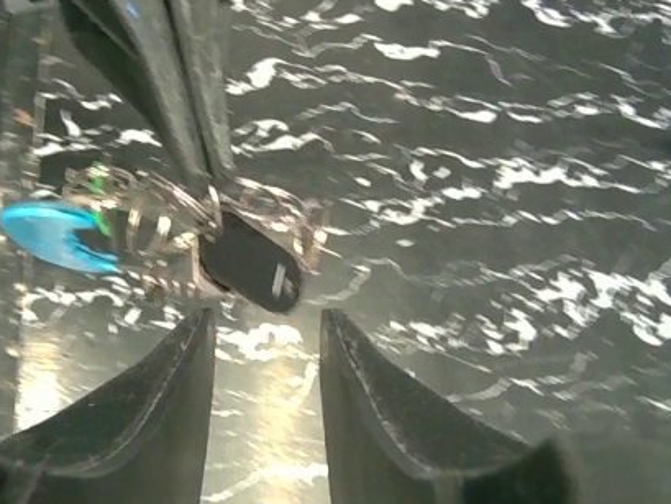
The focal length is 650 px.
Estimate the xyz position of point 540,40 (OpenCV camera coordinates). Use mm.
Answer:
(183, -190, 591)

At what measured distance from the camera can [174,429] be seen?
0.089 metres

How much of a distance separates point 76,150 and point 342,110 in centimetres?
21.7

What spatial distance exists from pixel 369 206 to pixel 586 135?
210 millimetres

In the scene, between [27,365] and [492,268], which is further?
[492,268]

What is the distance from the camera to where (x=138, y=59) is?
159 mm

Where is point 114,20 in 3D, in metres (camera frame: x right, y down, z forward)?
(-0.060, -0.062, 0.167)

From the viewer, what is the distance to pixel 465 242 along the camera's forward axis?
0.537 metres

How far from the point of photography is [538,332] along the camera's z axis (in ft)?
1.761

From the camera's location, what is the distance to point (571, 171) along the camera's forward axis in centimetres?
57.2

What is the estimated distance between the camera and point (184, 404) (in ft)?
0.320

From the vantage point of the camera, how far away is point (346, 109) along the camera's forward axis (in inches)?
21.14

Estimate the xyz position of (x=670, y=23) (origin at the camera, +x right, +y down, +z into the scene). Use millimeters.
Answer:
(312, -214, 626)

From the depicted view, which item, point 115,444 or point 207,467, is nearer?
point 115,444

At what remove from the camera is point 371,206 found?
1.724 feet

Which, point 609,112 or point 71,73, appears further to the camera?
point 609,112

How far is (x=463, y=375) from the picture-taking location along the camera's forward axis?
1.691ft

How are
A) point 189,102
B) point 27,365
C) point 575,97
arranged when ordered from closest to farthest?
point 189,102 < point 27,365 < point 575,97

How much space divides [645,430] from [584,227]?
17.0 cm

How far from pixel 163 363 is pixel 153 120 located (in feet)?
0.292

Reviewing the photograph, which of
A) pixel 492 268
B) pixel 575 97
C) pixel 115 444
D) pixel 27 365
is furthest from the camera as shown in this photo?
pixel 575 97

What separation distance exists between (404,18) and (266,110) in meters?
0.153

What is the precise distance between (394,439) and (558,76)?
0.573m
